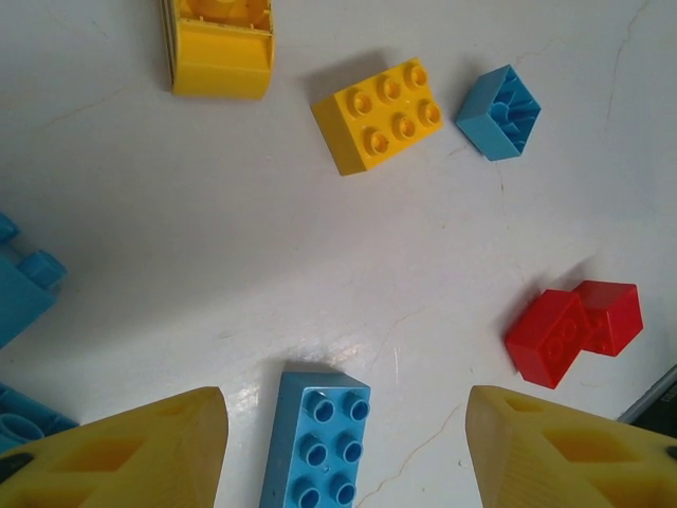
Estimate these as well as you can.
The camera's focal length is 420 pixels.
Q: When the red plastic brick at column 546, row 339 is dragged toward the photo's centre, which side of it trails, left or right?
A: right
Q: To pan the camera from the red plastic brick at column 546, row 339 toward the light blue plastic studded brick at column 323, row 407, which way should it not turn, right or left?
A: right
